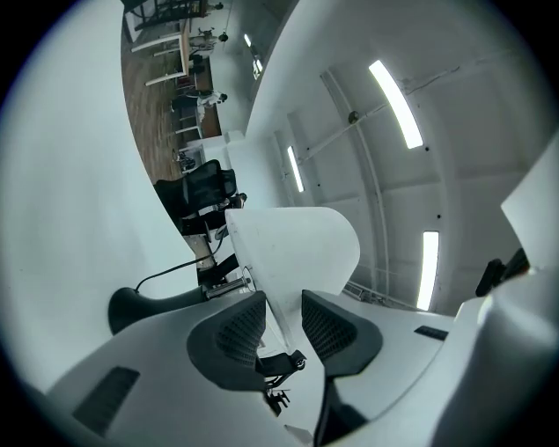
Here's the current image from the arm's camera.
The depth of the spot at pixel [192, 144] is 11 ft.
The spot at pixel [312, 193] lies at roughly 12 ft from the camera.
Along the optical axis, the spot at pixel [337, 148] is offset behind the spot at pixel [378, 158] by 2 ft.
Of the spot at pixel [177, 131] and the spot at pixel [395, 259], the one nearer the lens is the spot at pixel [395, 259].
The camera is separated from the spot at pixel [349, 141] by 7 ft.
